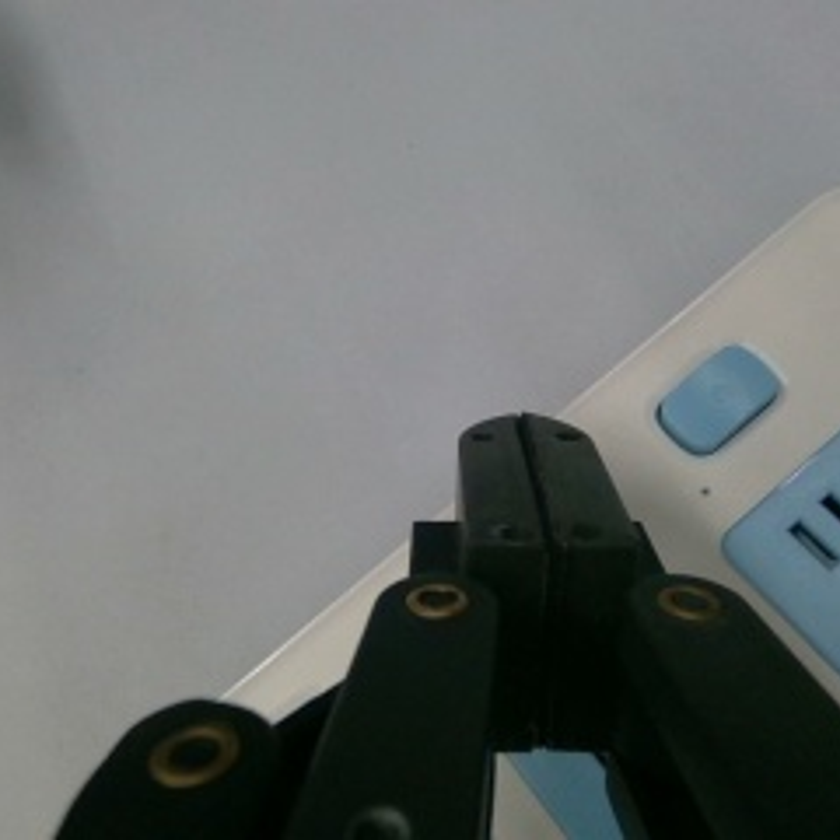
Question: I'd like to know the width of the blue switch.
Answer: 1.1 centimetres

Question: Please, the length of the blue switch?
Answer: 1.8 centimetres

